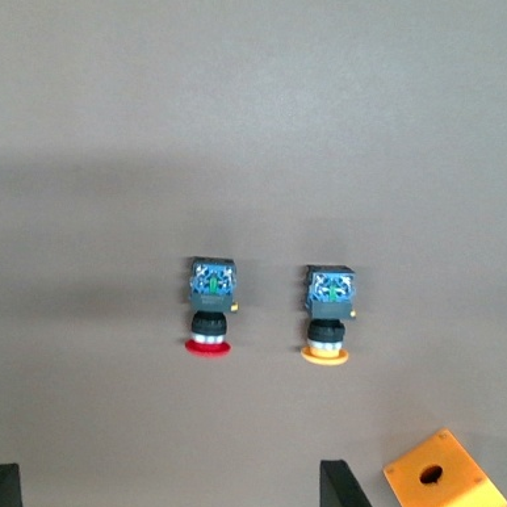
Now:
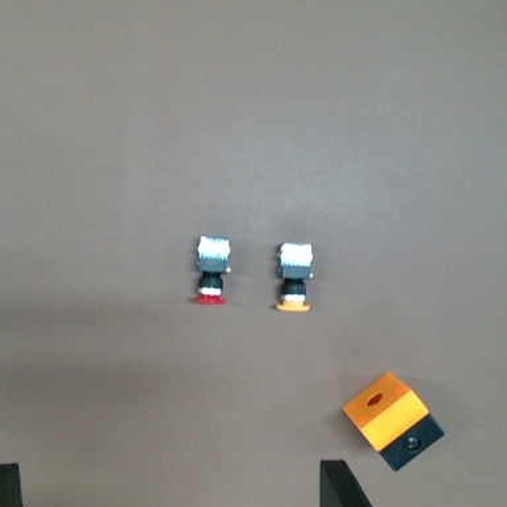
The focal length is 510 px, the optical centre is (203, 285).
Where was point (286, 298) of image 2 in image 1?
[317, 346]
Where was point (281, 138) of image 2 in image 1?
[313, 107]
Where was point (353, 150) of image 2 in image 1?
[423, 124]
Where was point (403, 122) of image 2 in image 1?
[503, 79]
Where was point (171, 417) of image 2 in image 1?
[159, 484]
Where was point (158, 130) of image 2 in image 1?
[124, 98]
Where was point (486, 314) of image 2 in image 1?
out of view
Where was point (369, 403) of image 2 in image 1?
[423, 479]
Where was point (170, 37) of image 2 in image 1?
out of view
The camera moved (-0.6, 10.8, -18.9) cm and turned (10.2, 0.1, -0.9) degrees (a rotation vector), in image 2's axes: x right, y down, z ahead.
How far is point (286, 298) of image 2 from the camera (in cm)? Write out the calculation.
Match in image 1: (317, 346)
Lens distortion: small
With the camera's turn undone = (317, 346) rotated by (-10.2, -0.1, 0.9) degrees = (319, 443)
Parallax in y = 443 - 298 = 145 px
Pixels from centre = 443 - 285 = 158 px
Depth = (focal length × move down - pixels from centre × move ahead) / parallax = (510 × 10.8 - 158 × (-18.9)) / 145 = (5508 - (-2986.2)) / 145 = 8494.2 / 145 = 58.6 cm
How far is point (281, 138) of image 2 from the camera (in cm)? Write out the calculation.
Match in image 1: (313, 107)
Lens distortion: small
With the camera's turn undone = (313, 107) rotated by (-10.2, -0.1, 0.9) degrees = (309, 206)
Parallax in y = 206 - 138 = 68 px
Pixels from centre = 206 - 285 = -79 px
Depth = (focal length × move down - pixels from centre × move ahead) / parallax = (510 × 10.8 - (-79) × (-18.9)) / 68 = (5508 - 1493.1) / 68 = 4014.9 / 68 = 59.0 cm
